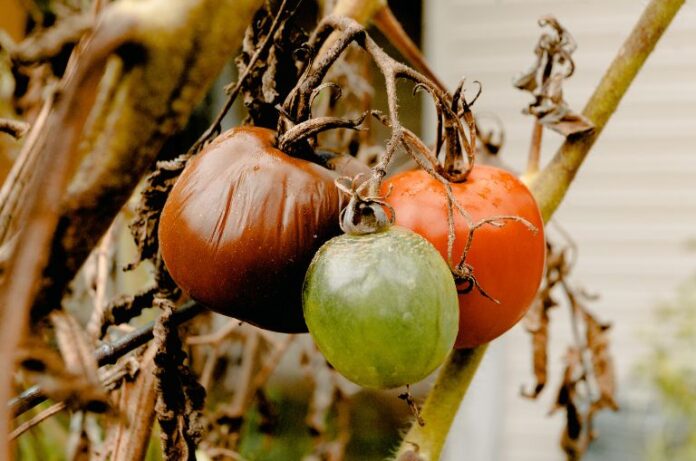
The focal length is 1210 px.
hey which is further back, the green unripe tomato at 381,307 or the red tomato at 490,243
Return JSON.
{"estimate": "red tomato"}

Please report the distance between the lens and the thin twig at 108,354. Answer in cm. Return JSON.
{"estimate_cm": 45.9}

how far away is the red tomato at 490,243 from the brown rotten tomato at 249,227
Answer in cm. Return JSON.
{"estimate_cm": 9.8}

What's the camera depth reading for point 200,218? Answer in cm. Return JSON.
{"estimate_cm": 43.3}

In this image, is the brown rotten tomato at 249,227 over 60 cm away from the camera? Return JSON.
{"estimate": false}

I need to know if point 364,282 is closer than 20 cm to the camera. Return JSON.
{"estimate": false}

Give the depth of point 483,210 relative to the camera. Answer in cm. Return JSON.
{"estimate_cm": 46.9}

